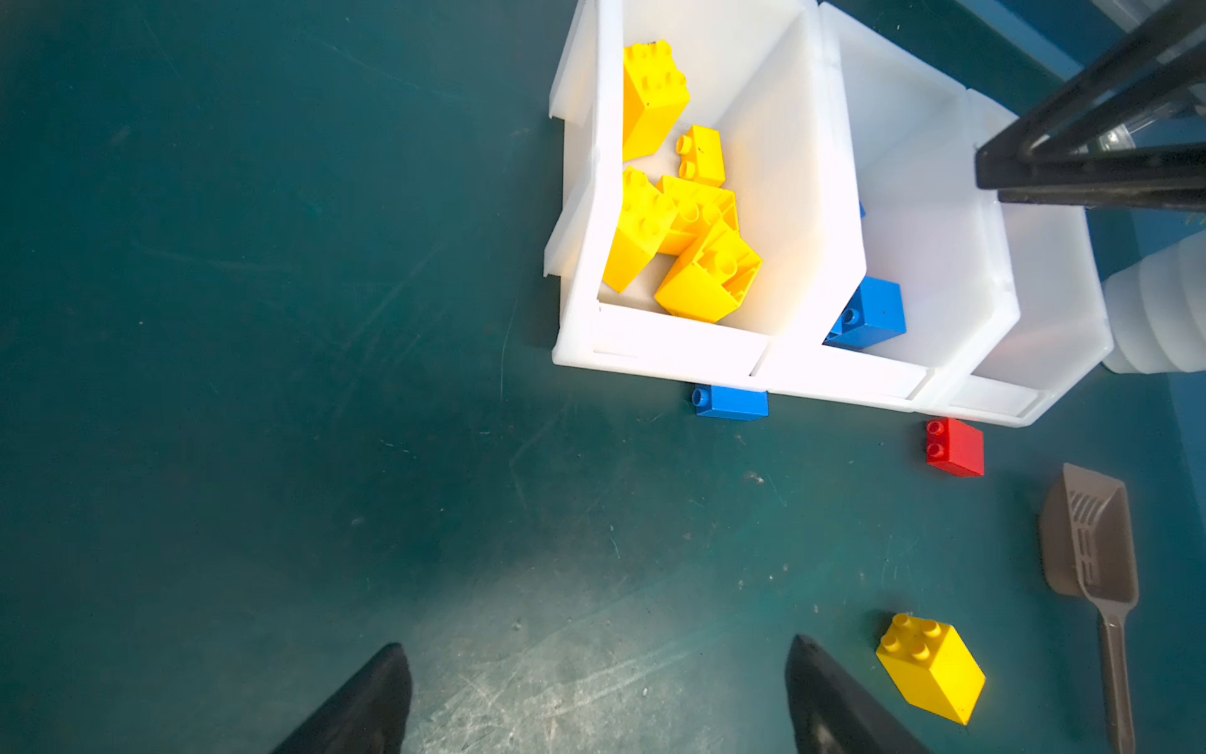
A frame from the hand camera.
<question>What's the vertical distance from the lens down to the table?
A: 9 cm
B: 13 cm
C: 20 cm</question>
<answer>C: 20 cm</answer>
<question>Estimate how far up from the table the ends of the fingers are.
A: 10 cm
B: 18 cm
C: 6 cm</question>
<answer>A: 10 cm</answer>
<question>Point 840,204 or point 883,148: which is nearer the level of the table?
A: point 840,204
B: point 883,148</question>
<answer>B: point 883,148</answer>
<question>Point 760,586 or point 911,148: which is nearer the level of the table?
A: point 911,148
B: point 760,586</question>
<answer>B: point 760,586</answer>
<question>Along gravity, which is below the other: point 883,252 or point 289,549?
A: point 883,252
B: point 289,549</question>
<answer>B: point 289,549</answer>
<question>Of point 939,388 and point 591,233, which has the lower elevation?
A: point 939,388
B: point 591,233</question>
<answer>A: point 939,388</answer>
